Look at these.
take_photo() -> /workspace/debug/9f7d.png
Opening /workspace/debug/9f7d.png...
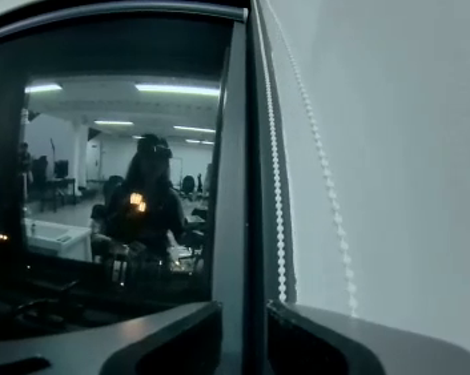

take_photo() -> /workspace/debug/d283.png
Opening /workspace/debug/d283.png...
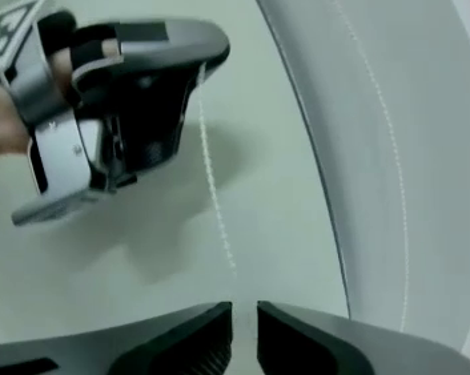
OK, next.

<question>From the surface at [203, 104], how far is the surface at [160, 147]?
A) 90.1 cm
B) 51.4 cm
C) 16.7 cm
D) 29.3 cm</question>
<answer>C) 16.7 cm</answer>
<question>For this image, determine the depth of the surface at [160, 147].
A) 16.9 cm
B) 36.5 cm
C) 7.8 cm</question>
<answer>A) 16.9 cm</answer>
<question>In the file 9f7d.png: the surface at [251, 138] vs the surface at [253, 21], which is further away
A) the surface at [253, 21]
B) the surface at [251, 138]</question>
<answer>A) the surface at [253, 21]</answer>
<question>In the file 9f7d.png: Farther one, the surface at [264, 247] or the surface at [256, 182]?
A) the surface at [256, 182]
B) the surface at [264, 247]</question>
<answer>A) the surface at [256, 182]</answer>
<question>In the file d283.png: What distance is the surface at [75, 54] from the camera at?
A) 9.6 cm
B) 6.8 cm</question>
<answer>A) 9.6 cm</answer>
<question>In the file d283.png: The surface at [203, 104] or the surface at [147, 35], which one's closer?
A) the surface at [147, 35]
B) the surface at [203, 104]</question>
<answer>A) the surface at [147, 35]</answer>
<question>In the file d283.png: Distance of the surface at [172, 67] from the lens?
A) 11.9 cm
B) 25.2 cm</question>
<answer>A) 11.9 cm</answer>
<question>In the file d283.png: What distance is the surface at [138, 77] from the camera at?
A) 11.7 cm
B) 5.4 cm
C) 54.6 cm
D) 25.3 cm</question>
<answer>A) 11.7 cm</answer>
